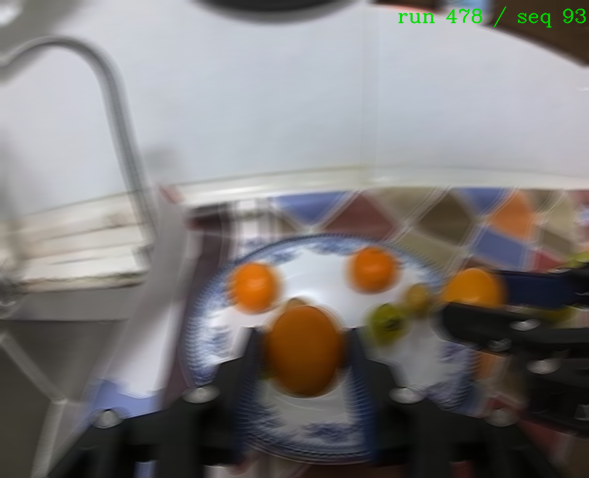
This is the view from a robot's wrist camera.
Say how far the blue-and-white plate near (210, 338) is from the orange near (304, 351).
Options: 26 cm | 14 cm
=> 14 cm
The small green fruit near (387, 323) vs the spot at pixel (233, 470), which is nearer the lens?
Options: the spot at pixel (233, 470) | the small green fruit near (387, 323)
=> the spot at pixel (233, 470)
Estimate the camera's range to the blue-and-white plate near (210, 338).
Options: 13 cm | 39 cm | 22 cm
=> 22 cm
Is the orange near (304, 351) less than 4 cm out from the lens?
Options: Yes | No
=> No
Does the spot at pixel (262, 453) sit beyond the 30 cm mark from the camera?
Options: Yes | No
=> No
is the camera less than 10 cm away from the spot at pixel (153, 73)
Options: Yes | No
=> No
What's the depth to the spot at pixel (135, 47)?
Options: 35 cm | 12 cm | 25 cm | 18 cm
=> 25 cm
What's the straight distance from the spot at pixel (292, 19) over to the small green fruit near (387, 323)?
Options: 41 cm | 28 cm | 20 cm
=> 28 cm
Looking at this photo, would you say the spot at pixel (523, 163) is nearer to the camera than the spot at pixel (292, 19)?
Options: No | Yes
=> No
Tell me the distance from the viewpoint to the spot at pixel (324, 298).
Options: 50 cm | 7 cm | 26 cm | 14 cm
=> 26 cm
